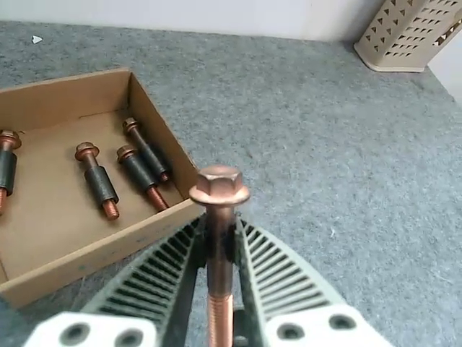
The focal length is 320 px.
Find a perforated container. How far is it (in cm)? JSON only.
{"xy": [411, 33], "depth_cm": 48.4}
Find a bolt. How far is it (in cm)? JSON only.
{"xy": [219, 189], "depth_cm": 10.8}
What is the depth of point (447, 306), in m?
0.34
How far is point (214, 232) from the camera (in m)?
0.12
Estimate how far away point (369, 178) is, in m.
0.41
